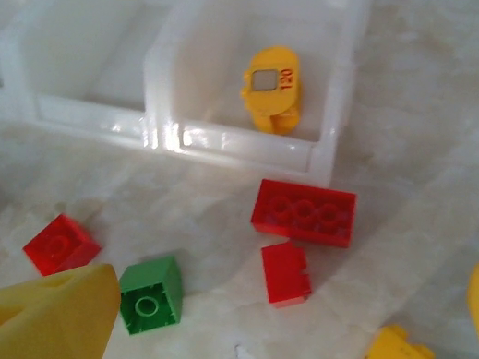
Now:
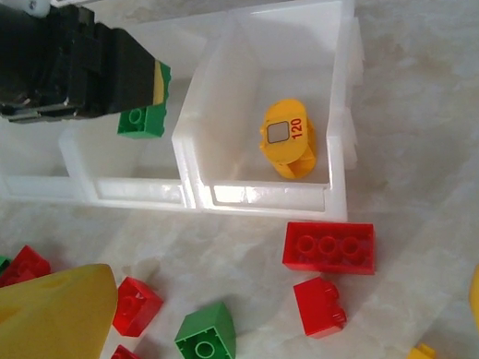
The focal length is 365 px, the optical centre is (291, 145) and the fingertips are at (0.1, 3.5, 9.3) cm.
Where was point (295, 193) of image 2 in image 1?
[278, 147]
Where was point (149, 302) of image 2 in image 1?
[83, 246]
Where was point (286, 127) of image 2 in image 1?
[275, 77]
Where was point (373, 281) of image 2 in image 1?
[344, 254]
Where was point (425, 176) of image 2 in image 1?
[413, 155]
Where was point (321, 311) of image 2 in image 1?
[289, 278]
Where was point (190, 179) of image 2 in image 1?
[157, 113]
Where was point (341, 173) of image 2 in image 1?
[334, 132]
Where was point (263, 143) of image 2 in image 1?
[246, 89]
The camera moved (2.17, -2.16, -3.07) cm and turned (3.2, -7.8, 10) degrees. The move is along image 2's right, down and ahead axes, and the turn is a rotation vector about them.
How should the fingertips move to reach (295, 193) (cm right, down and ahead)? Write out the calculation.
In image 1: (278, 147)
Lens distortion: small
Without the rotation = (278, 147) rotated by (-3.2, 7.8, -10) degrees = (330, 165)
Parallax in x = 330 - 295 = 35 px
Pixels from centre = 330 - 291 = 39 px
Depth = (focal length * move right - pixels from centre * move ahead) / parallax = (365 * 2.17 - 39 * (-3.07)) / 35 = (792.05 - (-119.73)) / 35 = 911.78 / 35 = 26.1 cm
Right of the camera = (x - centre x) * depth / focal length = (295 - 291) * 26.1 / 365 = 0.3 cm
Down from the camera = (y - centre y) * depth / focal length = (193 - 145) * 26.1 / 365 = 3.4 cm
Offset = (right, down, depth) - fingertips = (0.3, 3.4, 26.1) - (0.1, 3.5, 9.3) = (0.2, -0.1, 16.8) cm
If I closed now, would that point be between the fingertips? no
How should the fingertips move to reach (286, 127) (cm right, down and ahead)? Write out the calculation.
In image 1: (275, 77)
Lens distortion: small
Without the rotation = (275, 77) rotated by (-3.2, 7.8, -10) degrees = (315, 97)
Parallax in y = 97 - 127 = -30 px
Pixels from centre = 97 - 145 = -48 px
Depth = (focal length * move down - pixels from centre * move ahead) / parallax = (365 * (-2.16) - (-48) * (-3.07)) / (-30) = (-788.4 - 147.36) / (-30) = -935.76 / (-30) = 31.2 cm
Right of the camera = (x - centre x) * depth / focal length = (286 - 291) * 31.2 / 365 = -0.4 cm
Down from the camera = (y - centre y) * depth / focal length = (127 - 145) * 31.2 / 365 = -1.5 cm
Offset = (right, down, depth) - fingertips = (-0.4, -1.5, 31.2) - (0.1, 3.5, 9.3) = (-0.5, -5.0, 21.9) cm
If I closed now, would that point be between the fingertips? no
